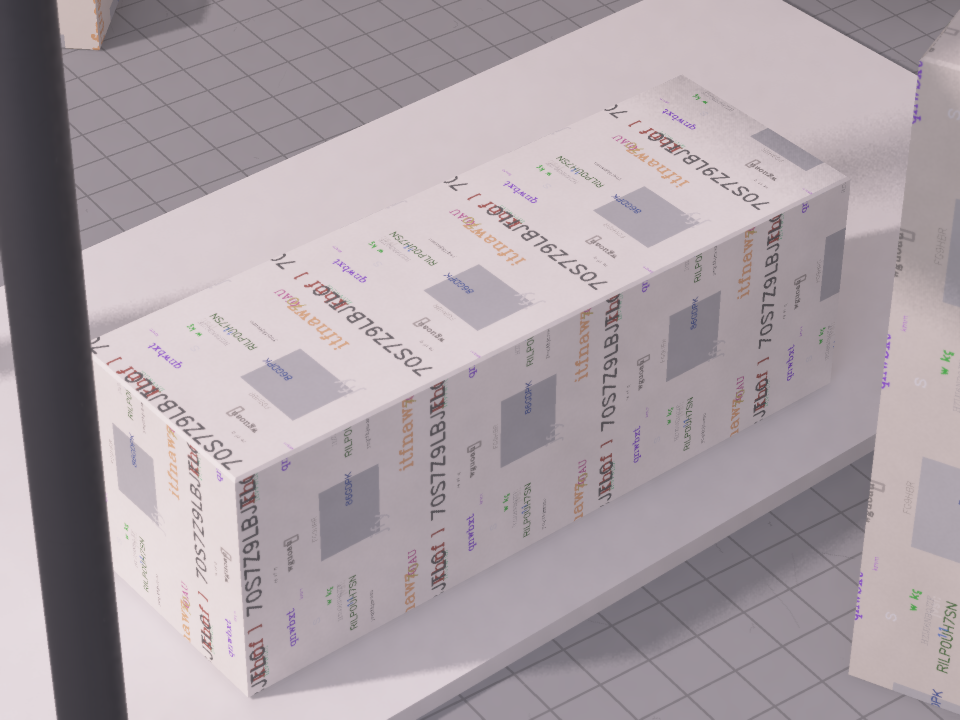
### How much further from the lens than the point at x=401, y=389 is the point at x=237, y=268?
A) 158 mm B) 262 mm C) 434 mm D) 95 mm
A) 158 mm

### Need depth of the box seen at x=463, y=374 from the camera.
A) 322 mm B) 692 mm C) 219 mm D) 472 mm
B) 692 mm

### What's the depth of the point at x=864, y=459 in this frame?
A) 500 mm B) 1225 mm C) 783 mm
C) 783 mm

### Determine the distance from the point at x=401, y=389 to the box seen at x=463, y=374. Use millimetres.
17 mm.

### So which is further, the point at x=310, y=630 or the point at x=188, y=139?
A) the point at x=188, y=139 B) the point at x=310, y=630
A) the point at x=188, y=139

